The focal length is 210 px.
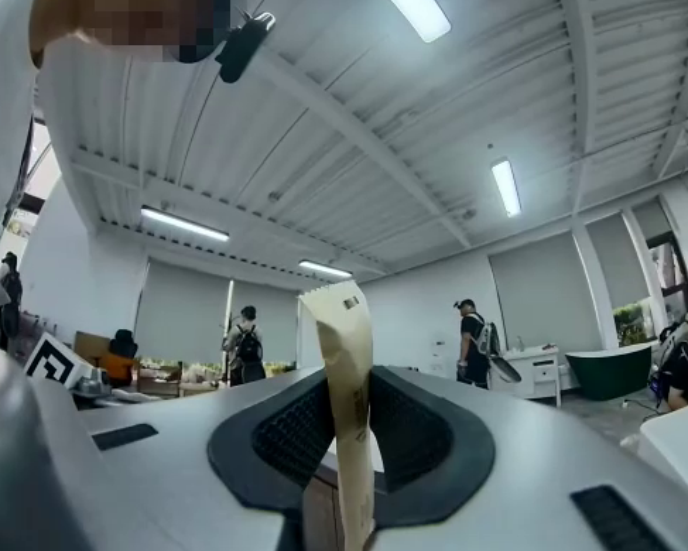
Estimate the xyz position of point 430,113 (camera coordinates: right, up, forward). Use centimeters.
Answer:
(72.4, 137.2, 144.0)

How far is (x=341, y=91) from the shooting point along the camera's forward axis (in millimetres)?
1306

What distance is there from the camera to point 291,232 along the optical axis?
3224 millimetres

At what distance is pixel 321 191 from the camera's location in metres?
2.449

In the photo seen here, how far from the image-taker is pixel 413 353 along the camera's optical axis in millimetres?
4182

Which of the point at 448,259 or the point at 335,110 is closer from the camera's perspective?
the point at 335,110

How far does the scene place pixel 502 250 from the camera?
130.40 inches

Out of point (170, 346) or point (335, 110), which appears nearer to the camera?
point (335, 110)

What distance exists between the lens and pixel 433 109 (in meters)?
1.399

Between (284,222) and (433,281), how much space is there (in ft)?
10.164

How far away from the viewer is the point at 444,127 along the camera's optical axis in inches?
61.28

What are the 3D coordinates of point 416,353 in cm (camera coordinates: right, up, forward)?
(146.2, -162.8, 412.8)

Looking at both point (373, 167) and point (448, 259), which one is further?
point (448, 259)

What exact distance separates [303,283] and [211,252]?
2335 mm

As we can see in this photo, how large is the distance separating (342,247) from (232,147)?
2.544 meters

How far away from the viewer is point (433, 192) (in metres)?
2.447

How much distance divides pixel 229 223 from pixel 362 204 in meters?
2.076

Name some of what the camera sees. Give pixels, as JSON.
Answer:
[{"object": "brown packet", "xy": [348, 420]}, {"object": "tan pack", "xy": [342, 392]}]
